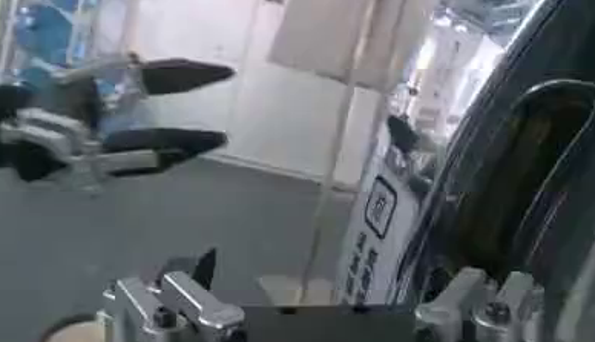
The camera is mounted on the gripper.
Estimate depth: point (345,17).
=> About 1.33 m.
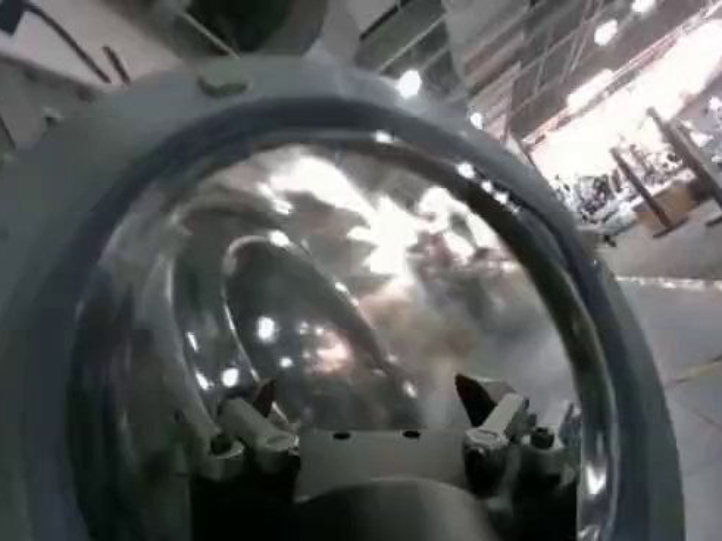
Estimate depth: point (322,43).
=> About 5.08 m.
